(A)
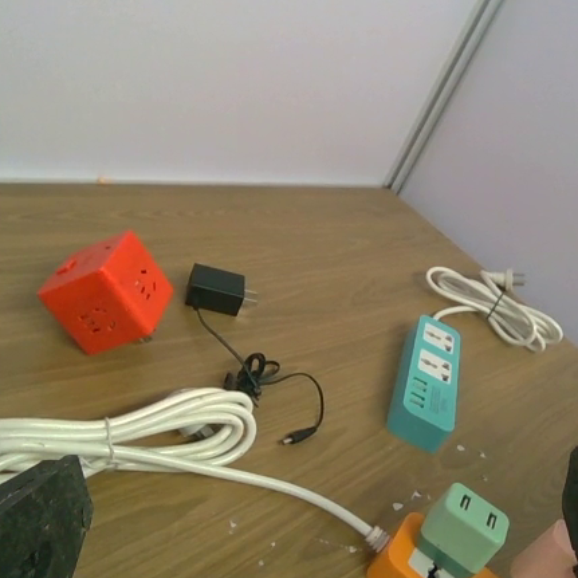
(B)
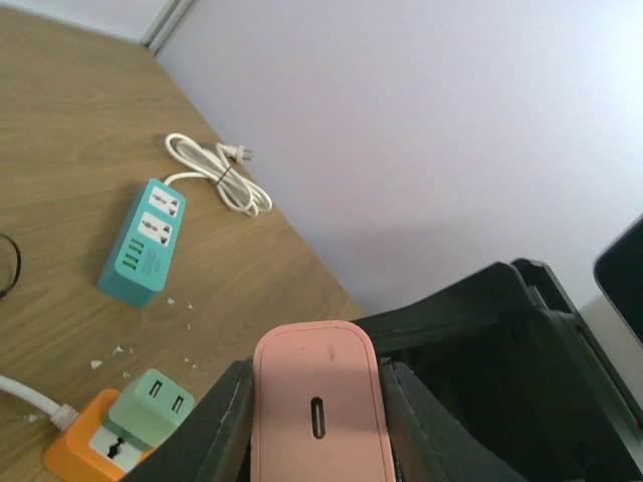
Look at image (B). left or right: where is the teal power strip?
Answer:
Left.
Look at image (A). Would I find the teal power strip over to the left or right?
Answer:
Right.
